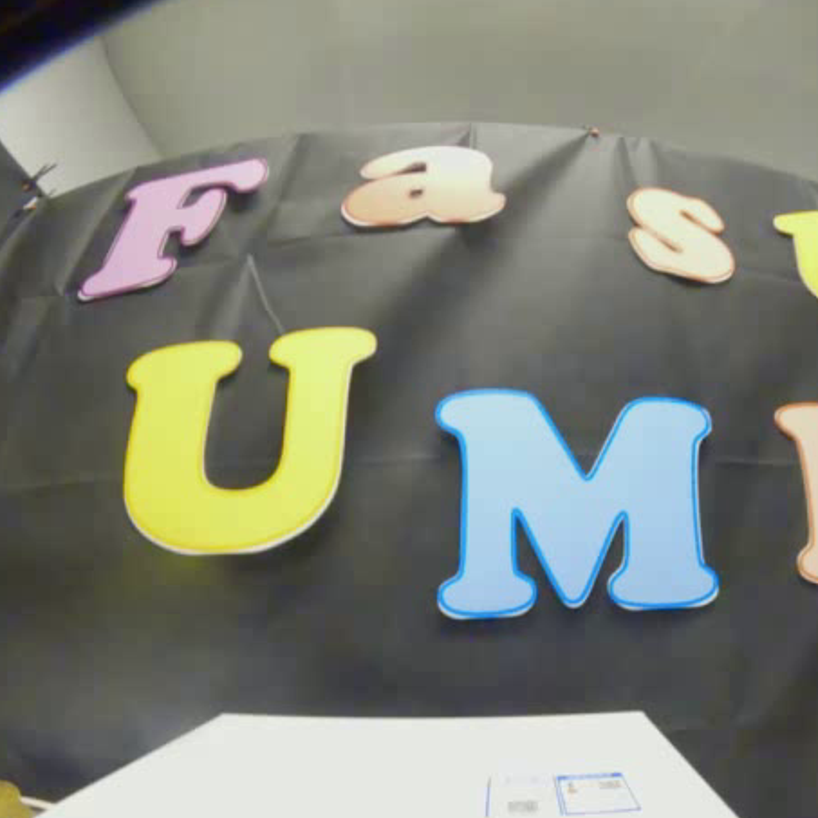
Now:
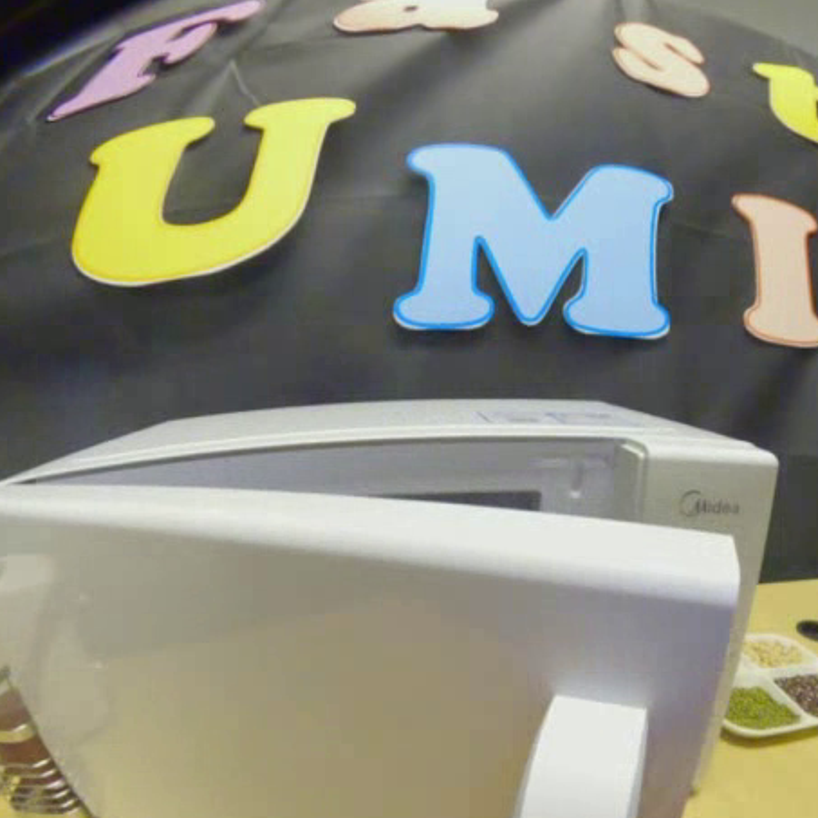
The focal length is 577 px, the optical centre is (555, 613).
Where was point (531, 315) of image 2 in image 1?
[575, 596]
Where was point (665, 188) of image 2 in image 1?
[702, 420]
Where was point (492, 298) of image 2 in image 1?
[534, 581]
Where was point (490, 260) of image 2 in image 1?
[529, 536]
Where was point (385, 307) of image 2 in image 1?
[429, 595]
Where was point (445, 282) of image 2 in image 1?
[485, 565]
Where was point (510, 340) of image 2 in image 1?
[555, 624]
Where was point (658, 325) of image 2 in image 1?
[706, 590]
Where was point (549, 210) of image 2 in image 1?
[584, 467]
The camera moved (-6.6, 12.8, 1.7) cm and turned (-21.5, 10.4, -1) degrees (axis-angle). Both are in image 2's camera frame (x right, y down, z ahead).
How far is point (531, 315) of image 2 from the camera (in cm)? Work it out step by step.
Same point in image 1: (575, 596)
Lens distortion: too large to triangulate
Depth ~ 62.5 cm
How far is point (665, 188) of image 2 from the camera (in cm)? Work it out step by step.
Same point in image 1: (702, 420)
Lens distortion: too large to triangulate
Depth ~ 58.8 cm
